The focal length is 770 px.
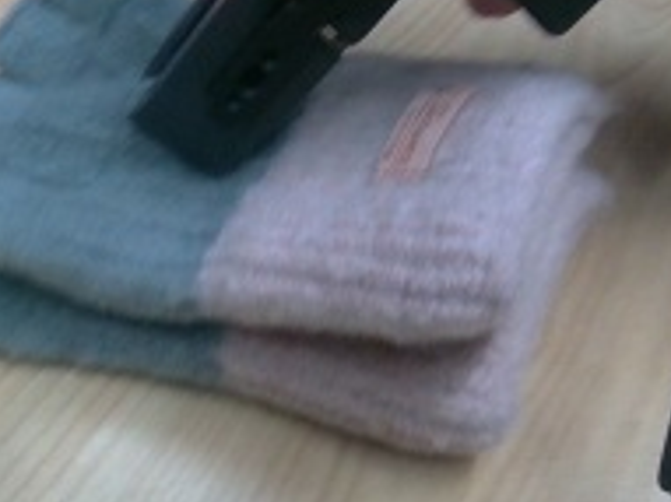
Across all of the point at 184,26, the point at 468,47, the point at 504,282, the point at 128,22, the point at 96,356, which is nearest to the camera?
the point at 504,282

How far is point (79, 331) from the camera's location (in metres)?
0.148

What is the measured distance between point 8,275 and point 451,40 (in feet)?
0.501

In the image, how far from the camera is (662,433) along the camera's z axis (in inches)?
5.63

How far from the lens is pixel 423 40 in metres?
0.244

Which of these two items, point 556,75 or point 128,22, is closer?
point 556,75

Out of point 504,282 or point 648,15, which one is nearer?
point 504,282

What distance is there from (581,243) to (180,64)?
0.096 metres

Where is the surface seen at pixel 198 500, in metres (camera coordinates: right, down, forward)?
(-0.024, 0.044, 0.129)

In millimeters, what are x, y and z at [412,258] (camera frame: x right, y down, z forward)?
(12, 1, 127)

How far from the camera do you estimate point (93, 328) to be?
0.487 feet

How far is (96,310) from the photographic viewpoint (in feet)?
0.490

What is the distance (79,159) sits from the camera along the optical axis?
16.4cm

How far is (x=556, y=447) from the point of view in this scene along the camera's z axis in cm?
14.0

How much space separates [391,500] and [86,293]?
0.069m

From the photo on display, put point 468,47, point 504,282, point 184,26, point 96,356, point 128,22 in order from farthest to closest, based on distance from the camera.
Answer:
point 468,47, point 128,22, point 184,26, point 96,356, point 504,282

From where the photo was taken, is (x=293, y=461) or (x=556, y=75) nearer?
(x=293, y=461)

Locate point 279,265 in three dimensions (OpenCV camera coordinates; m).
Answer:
(-0.010, 0.003, 0.133)

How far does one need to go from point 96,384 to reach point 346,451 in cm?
5.1

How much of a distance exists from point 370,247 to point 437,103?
0.042m

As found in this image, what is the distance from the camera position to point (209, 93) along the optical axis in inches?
5.85

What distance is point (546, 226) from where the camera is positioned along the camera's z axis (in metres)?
0.150
